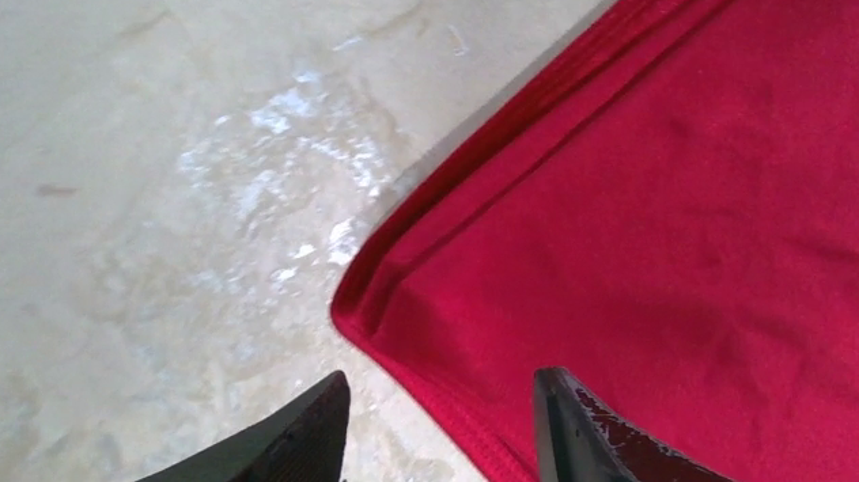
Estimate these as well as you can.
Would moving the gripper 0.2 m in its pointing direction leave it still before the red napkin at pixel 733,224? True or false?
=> False
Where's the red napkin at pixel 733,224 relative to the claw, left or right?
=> Right
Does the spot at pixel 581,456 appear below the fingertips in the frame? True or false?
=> True
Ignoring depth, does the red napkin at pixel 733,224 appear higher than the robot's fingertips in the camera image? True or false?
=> True
